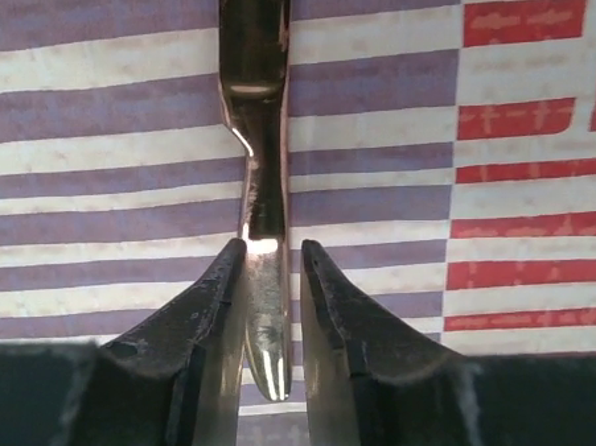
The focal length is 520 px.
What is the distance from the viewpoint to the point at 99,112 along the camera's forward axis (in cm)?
14.7

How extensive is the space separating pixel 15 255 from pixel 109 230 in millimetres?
35

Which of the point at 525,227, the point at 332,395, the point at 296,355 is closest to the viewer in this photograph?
the point at 332,395

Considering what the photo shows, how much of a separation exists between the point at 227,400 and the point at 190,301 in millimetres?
19

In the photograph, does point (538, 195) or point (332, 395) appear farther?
point (538, 195)

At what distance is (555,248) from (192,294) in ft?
0.396

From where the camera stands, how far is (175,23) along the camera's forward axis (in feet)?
0.447

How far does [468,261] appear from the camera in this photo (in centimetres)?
16.9

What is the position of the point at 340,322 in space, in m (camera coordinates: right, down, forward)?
(0.007, 0.017, 0.088)

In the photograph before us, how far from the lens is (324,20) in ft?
0.446

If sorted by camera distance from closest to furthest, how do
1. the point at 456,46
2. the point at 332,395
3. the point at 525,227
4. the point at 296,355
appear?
1. the point at 332,395
2. the point at 456,46
3. the point at 525,227
4. the point at 296,355

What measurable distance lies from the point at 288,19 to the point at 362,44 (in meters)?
0.022

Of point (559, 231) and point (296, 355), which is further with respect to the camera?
point (296, 355)

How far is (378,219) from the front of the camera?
16.2cm

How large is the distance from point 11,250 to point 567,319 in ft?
0.616

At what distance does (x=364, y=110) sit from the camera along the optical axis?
5.77 inches

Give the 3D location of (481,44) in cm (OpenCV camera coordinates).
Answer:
(5.0, -4.9, 13.8)

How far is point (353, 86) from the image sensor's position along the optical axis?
144mm

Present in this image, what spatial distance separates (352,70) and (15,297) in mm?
137

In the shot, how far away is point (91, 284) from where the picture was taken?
174mm

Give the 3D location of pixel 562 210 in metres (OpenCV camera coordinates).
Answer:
(0.080, -0.004, 0.159)

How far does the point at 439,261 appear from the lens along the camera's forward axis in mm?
169

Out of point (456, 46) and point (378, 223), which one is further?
point (378, 223)
